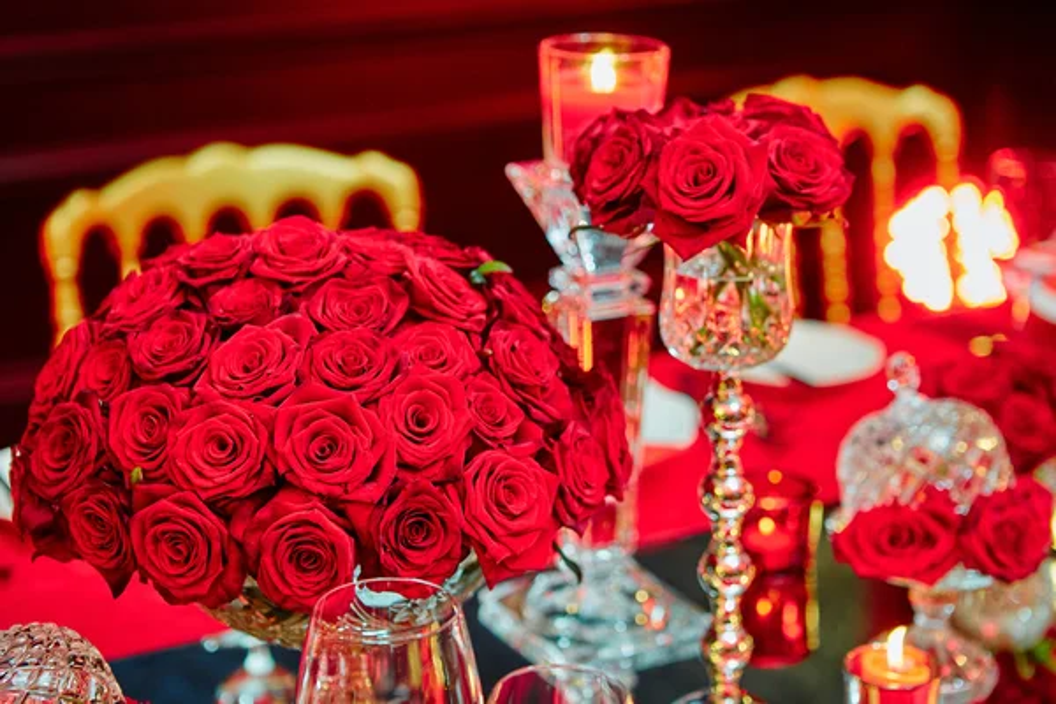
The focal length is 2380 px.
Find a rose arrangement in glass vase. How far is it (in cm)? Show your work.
Location: (314, 425)
Edge pixels: (18, 446), (620, 409)
Apparent size = sqrt((620 - 18)^2 + (446 - 409)^2) = 603 px
Physical size: about 34.1 cm
Distance from the camera = focal length * physical size / apparent size = 2380 * 34.1 / 603 = 134.6 cm
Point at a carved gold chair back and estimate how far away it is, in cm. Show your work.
Location: (213, 196)
Edge pixels: (41, 242), (410, 168)
Apparent size = sqrt((410 - 41)^2 + (242 - 168)^2) = 376 px
Physical size: about 36.9 cm
Distance from the camera = focal length * physical size / apparent size = 2380 * 36.9 / 376 = 233.6 cm
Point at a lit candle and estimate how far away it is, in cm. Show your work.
Location: (595, 83)
Edge pixels: (542, 115), (664, 44)
Apparent size = sqrt((664 - 542)^2 + (115 - 44)^2) = 141 px
Physical size: about 9.6 cm
Distance from the camera = focal length * physical size / apparent size = 2380 * 9.6 / 141 = 162.0 cm
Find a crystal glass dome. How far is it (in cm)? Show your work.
Location: (919, 449)
Edge pixels: (836, 460), (1002, 439)
Apparent size = sqrt((1002 - 836)^2 + (460 - 439)^2) = 167 px
Physical size: about 11.3 cm
Distance from the camera = focal length * physical size / apparent size = 2380 * 11.3 / 167 = 161.0 cm
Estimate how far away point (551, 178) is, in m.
1.591
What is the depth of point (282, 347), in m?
1.346
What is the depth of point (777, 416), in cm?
197.9
